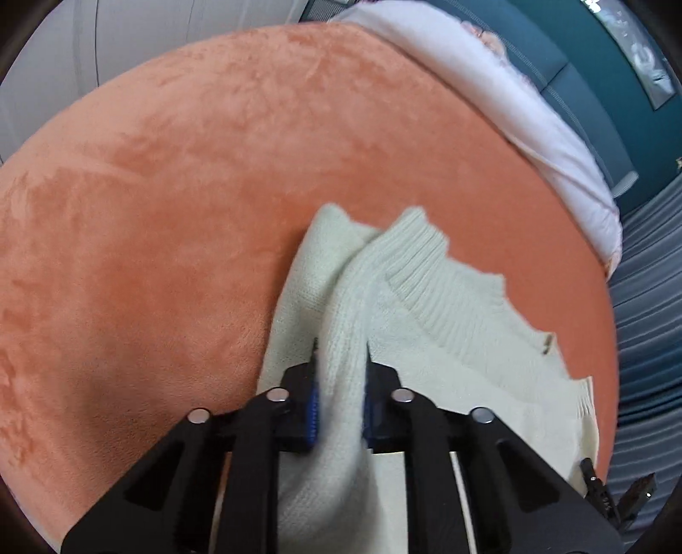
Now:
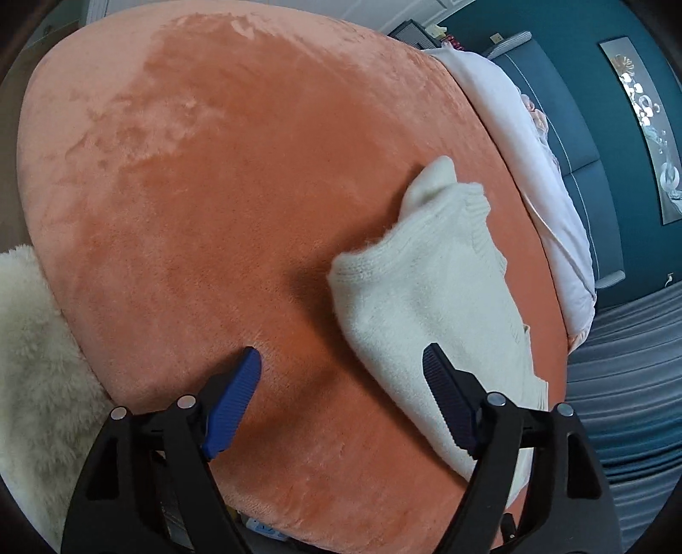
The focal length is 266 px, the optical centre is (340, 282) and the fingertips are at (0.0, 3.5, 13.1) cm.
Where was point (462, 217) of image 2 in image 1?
[382, 309]
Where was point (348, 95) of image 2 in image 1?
[145, 201]
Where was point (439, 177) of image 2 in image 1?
[324, 255]
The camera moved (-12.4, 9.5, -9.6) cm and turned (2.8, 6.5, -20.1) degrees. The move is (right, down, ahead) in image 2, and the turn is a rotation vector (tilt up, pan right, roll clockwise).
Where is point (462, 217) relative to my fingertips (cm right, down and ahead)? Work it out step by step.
In image 1: (382, 309)
Lens distortion: too large to triangulate
Depth by eye ≈ 22.8 cm
Right of the camera ≈ 11.6 cm
Down from the camera ≈ -6.2 cm
From the fingertips = (right, down, depth) - fingertips = (11.6, -6.2, 22.8) - (0.0, 3.5, 13.1) = (11.6, -9.7, 9.7) cm
Between the fingers? no
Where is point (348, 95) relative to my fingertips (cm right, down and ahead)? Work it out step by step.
In image 1: (145, 201)
Lens distortion: too large to triangulate
Depth by eye ≈ 21.7 cm
Right of the camera ≈ 0.8 cm
Down from the camera ≈ -18.6 cm
From the fingertips = (right, down, depth) - fingertips = (0.8, -18.6, 21.7) - (0.0, 3.5, 13.1) = (0.8, -22.1, 8.6) cm
Between the fingers? no
